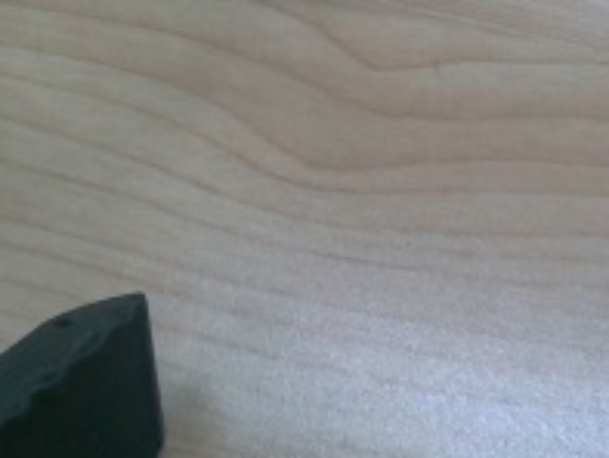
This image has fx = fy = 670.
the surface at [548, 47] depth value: 0.129m
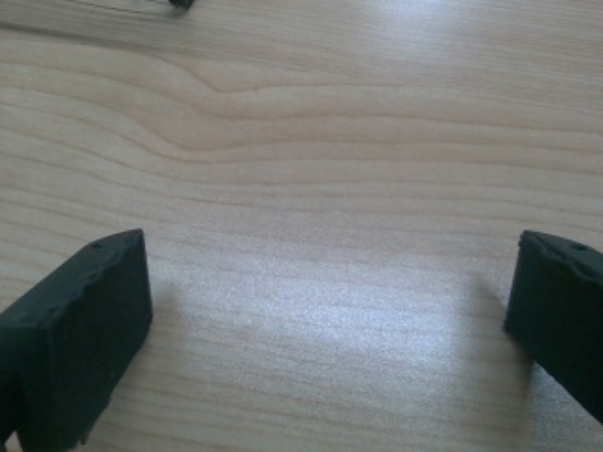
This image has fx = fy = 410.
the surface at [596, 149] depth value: 0.126m
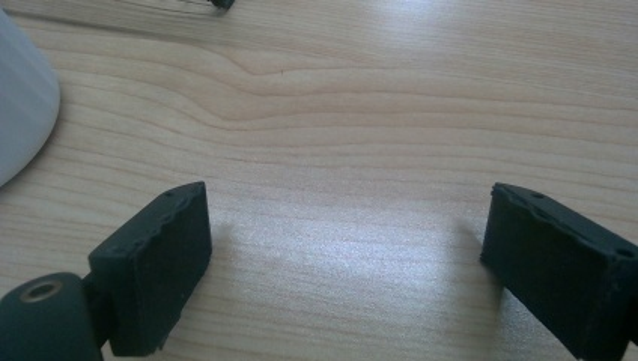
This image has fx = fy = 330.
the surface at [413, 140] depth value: 0.121m
